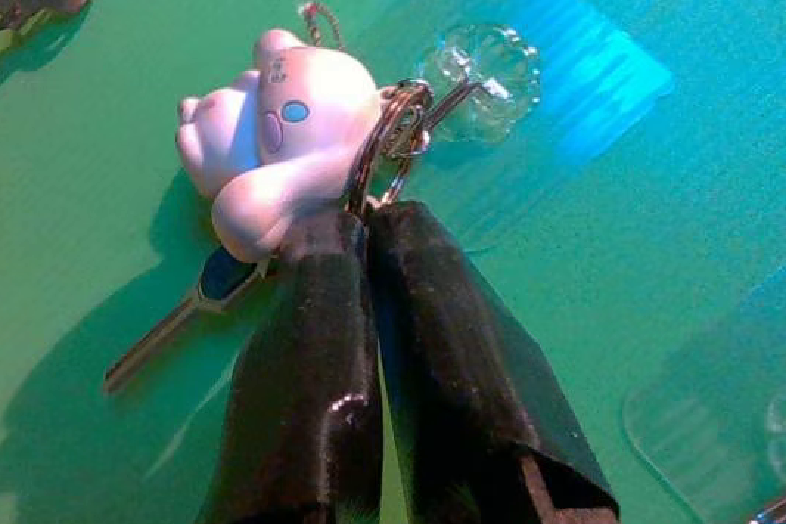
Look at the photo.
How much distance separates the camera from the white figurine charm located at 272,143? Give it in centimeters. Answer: 10.4 centimeters.
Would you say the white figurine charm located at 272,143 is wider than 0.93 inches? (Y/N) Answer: Y.
